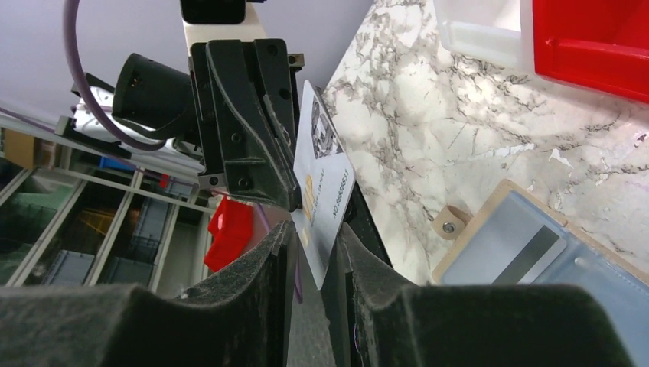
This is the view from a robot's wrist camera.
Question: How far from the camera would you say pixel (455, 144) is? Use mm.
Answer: 314

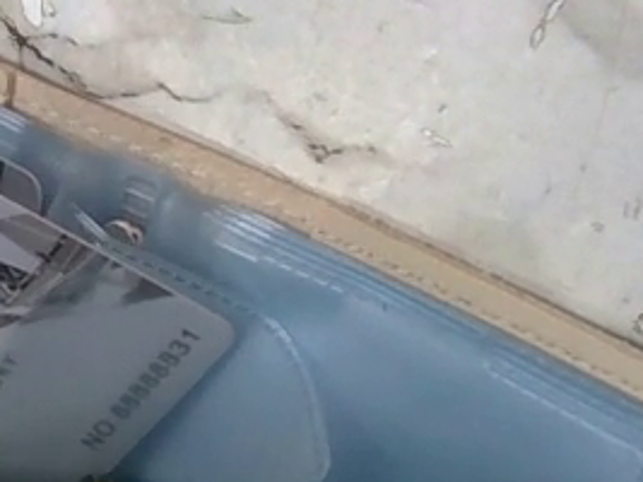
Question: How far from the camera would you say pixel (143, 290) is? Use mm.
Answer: 126

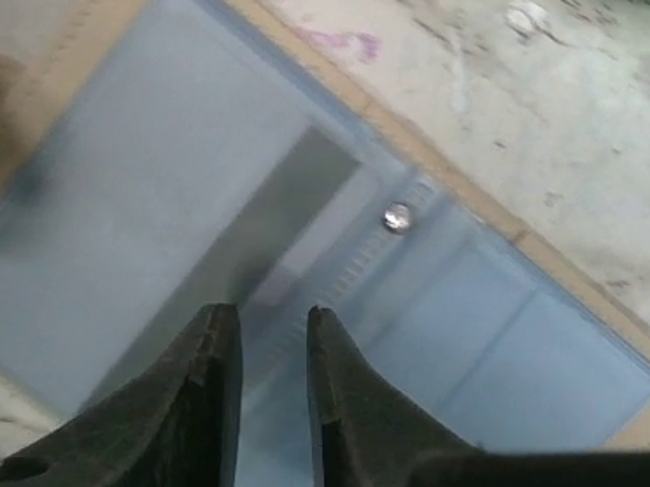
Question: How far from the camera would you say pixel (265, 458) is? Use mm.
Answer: 183

